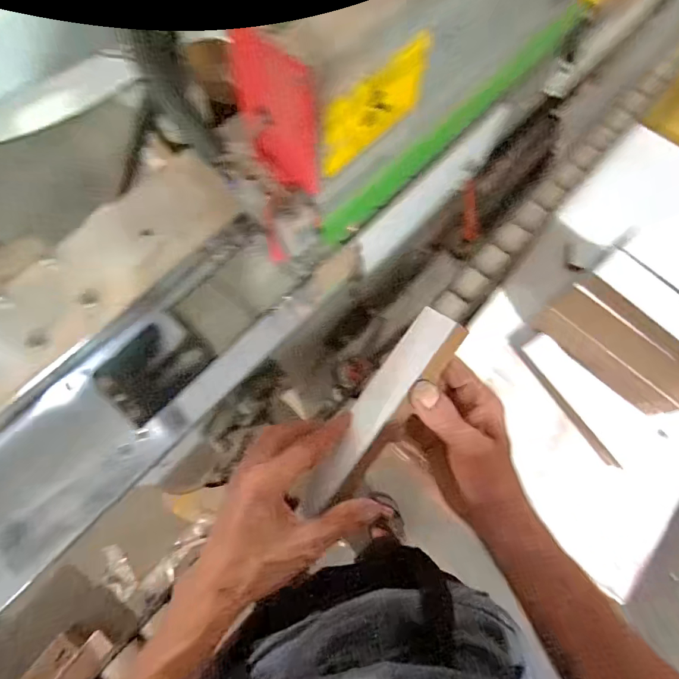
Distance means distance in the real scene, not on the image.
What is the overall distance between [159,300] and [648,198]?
878mm

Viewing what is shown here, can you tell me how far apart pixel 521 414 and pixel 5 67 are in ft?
2.260

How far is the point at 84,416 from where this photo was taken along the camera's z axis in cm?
44.9

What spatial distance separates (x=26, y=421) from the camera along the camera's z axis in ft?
1.397

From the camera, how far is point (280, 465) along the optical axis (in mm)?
310

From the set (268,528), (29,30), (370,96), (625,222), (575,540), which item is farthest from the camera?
(625,222)

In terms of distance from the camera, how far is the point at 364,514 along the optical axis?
308mm

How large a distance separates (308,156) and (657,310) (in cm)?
39.2

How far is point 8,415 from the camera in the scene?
415mm

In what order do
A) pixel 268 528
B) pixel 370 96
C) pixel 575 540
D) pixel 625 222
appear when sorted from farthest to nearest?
1. pixel 625 222
2. pixel 575 540
3. pixel 370 96
4. pixel 268 528

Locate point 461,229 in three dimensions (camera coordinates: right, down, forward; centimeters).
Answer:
(19.7, -17.7, 69.8)

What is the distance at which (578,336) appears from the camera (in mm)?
561

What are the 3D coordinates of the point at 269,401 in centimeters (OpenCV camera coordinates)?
(-9.1, 8.0, 56.7)

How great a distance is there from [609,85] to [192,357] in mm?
1013

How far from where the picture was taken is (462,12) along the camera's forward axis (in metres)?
0.365

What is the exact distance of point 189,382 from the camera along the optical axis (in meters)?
0.444

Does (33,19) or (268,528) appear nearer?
(268,528)

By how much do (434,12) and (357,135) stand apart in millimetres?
104

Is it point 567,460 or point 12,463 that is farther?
point 567,460

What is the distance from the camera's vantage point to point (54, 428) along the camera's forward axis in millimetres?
441

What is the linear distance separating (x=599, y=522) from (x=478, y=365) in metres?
0.249

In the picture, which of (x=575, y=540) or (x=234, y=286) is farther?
(x=575, y=540)

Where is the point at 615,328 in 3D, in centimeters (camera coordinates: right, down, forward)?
(32.2, -1.3, 50.6)
